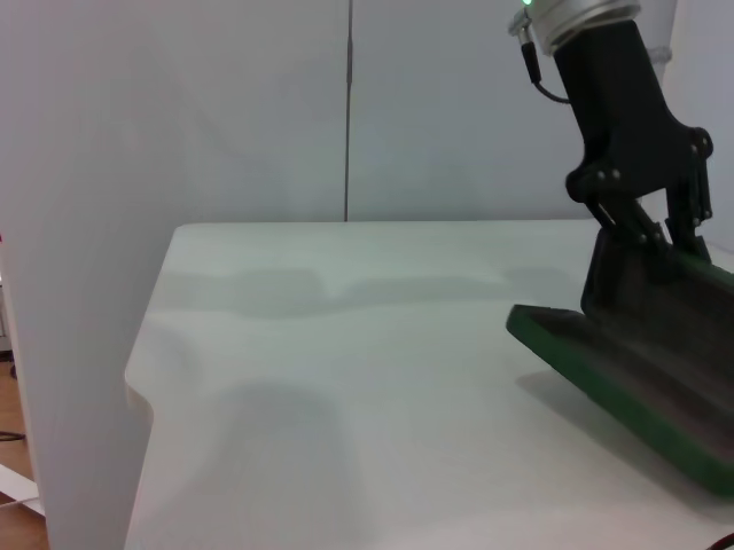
For my depth test, please say which of the spot at pixel (x=663, y=369) and the spot at pixel (x=354, y=289) is the farther object. Answer in JSON.
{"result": "spot at pixel (x=354, y=289)"}
distance camera the spot at pixel (x=478, y=93)
[inches] Answer in JSON.
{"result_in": 31.5}
Range to the spot at pixel (x=317, y=187) in inches? Answer in JSON.
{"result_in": 31.5}
How far does the spot at pixel (x=346, y=502) lie from the point of view of this shot in inches? Answer in JSON.
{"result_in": 13.4}
i need the depth for the spot at pixel (x=135, y=352)
[inches] Answer in JSON.
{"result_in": 18.5}
